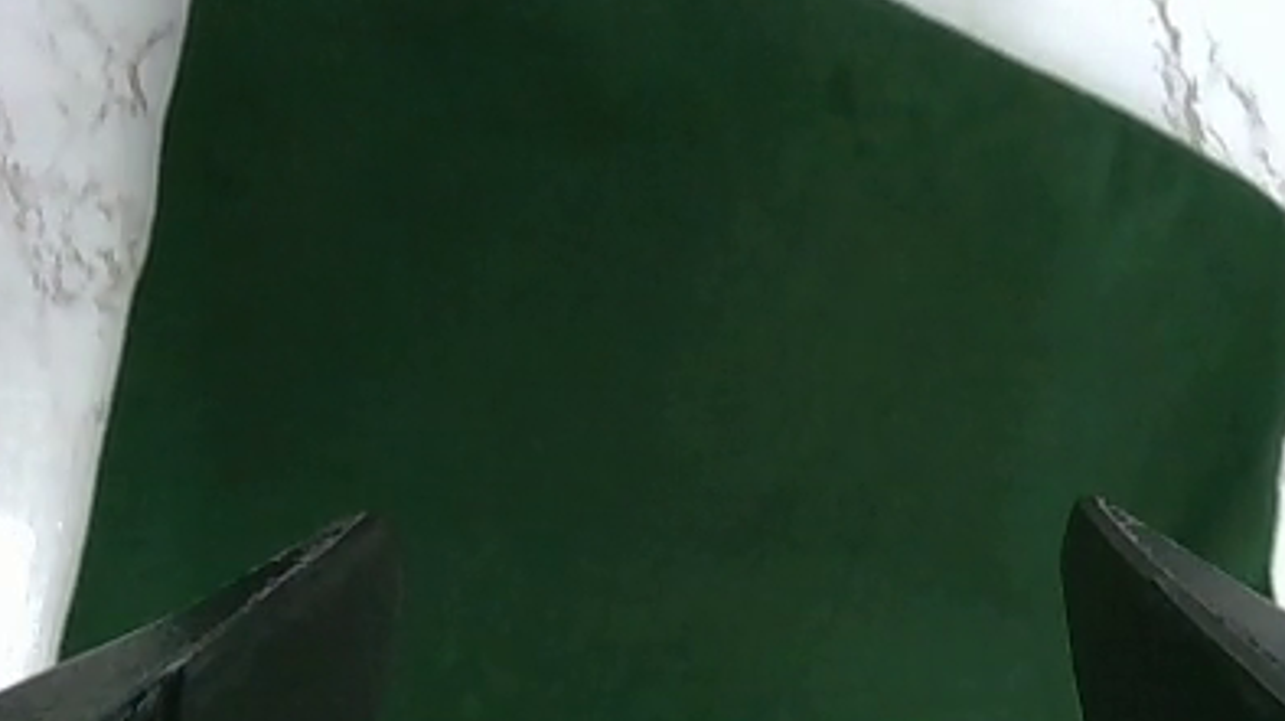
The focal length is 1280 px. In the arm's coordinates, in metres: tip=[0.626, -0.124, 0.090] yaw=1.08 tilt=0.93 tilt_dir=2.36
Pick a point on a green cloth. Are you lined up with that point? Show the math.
Green cloth: pixel (725, 311)
Spot straight below the gripper: (585, 495)
Offset right in the image ≈ 0.024 m
Offset up in the image ≈ 0.031 m
Image right, in the arm's axes = (cos(yaw), sin(yaw)) = (cos(1.08), sin(1.08)) = (0.471, 0.882)
Image up, in the arm's axes = (-sin(yaw), cos(yaw)) = (-0.882, 0.471)
Move = offset right × image right + offset up × image up = 0.024 × (0.471, 0.882) + 0.031 × (-0.882, 0.471) = (-0.016, 0.036) m
Goal = tip + move = (0.626, -0.124) + (-0.016, 0.036) = (0.610, -0.088) m
Length of the move = √((-0.016)² + 0.036²) = 0.039 m
Lined up (within 0.02 m)? 0.039 ≥ 0.02, so no
